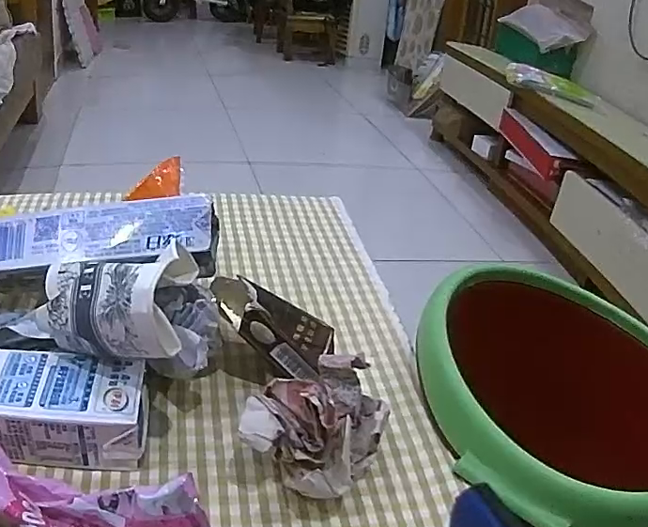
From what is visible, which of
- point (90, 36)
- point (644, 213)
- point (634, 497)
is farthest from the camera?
point (90, 36)

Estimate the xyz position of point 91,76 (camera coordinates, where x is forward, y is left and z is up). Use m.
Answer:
(2.620, 1.116, 0.962)

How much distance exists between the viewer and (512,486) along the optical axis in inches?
11.34

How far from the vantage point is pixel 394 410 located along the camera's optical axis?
348 mm

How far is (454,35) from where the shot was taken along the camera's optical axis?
2.670 m

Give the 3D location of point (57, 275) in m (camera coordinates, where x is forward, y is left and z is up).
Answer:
(0.285, 0.141, -0.005)

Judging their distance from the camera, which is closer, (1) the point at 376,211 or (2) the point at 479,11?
(1) the point at 376,211

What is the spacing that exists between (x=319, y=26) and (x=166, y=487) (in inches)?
130.27

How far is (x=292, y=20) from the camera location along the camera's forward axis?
3.123 metres

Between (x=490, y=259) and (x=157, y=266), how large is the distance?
1.366m

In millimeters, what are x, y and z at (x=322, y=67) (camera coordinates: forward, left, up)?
(3201, -22, 1126)

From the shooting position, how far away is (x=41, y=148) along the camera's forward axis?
1752 millimetres

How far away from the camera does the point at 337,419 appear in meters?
0.278

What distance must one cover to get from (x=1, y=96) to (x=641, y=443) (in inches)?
58.70

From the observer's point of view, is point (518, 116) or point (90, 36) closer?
point (518, 116)

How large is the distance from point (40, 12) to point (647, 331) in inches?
90.90

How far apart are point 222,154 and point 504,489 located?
5.561 feet

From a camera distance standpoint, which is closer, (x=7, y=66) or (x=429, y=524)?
(x=429, y=524)

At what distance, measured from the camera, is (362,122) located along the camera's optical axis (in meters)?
2.370

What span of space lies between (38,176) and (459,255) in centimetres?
123.5

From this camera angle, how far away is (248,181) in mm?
1709

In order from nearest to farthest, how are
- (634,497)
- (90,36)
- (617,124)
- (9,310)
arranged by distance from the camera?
(634,497) → (9,310) → (617,124) → (90,36)

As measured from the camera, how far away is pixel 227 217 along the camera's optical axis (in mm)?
526
